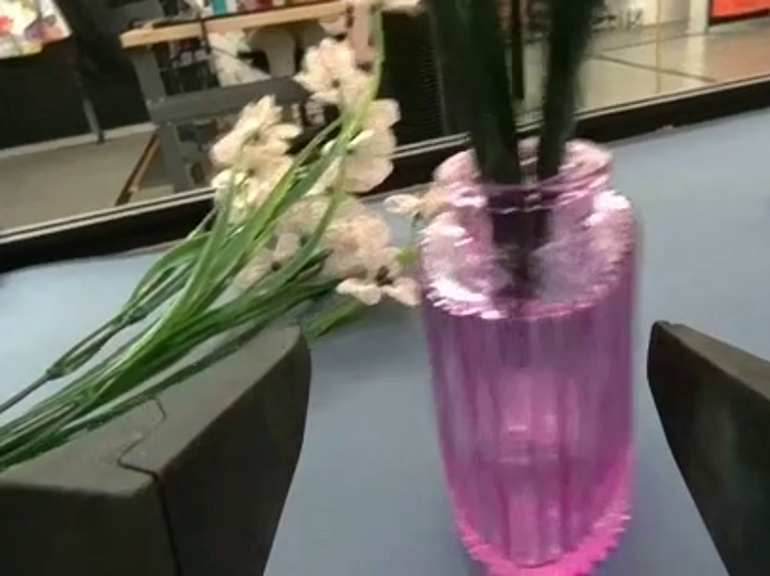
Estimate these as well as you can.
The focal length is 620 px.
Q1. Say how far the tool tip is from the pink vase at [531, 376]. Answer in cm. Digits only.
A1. 1.1

